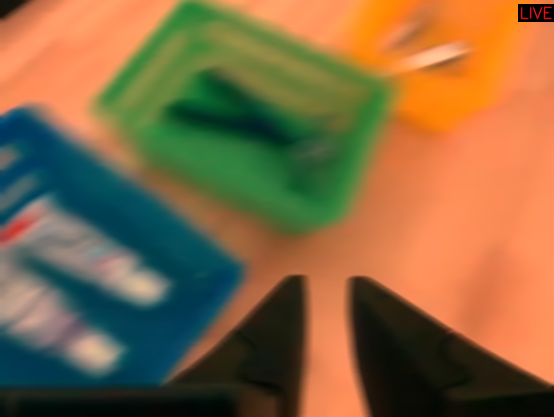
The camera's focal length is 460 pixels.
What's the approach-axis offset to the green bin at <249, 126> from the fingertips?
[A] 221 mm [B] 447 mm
A
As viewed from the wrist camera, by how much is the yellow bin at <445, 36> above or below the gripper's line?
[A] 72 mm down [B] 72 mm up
B
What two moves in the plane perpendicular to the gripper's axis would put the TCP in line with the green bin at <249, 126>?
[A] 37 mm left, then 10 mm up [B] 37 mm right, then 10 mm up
A
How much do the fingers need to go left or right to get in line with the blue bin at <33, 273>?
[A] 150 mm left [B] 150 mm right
A
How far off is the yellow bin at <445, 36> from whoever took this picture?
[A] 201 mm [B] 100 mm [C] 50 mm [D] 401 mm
D
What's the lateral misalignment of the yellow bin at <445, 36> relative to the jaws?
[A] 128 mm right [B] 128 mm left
A
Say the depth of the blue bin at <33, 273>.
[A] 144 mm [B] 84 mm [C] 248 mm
C
